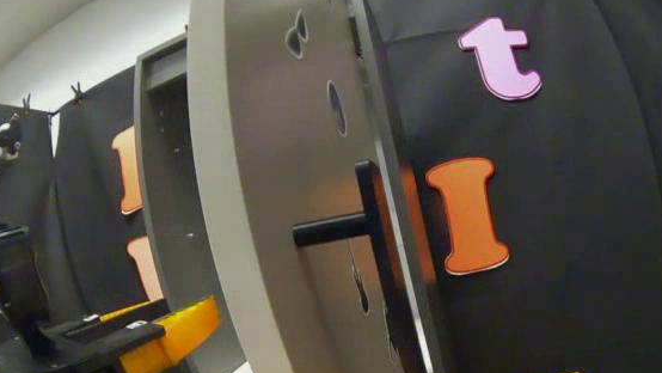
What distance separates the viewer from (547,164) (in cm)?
76.0

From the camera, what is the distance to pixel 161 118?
593mm

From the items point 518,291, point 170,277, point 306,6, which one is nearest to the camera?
point 306,6

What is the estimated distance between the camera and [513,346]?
2.385 ft

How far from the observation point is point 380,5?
90.7cm

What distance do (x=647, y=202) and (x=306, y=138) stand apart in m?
0.897

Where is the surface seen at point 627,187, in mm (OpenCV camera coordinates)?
(683, -21, 699)

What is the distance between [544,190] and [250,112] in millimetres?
801

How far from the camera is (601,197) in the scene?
0.715 meters

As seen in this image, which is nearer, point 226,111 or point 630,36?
point 226,111

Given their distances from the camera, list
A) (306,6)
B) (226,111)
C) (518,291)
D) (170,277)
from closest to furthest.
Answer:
(226,111) → (306,6) → (170,277) → (518,291)

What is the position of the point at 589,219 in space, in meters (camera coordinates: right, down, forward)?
(0.578, 0.071, 0.717)

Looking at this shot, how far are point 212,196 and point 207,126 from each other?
0.081ft

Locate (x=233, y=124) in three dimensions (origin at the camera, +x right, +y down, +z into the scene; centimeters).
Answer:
(-3.0, -2.2, 11.4)

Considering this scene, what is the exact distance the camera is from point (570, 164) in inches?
29.37

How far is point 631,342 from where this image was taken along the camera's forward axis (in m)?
0.634

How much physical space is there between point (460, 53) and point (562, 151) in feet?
1.182

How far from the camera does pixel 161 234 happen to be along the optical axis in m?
0.541

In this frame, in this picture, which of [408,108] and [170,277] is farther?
[408,108]

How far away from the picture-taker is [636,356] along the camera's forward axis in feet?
2.040

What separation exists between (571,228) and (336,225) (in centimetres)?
79.7

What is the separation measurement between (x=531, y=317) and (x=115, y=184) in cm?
121.1
